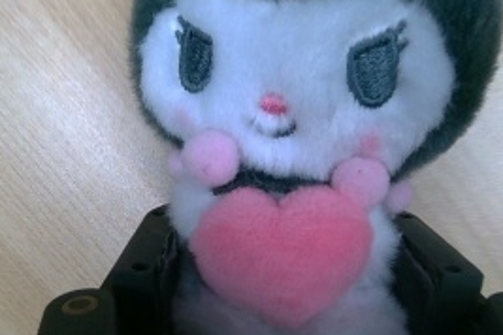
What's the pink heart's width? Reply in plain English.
I'd put it at 2.4 cm.
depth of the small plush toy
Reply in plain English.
The small plush toy sits about 6.1 cm away.
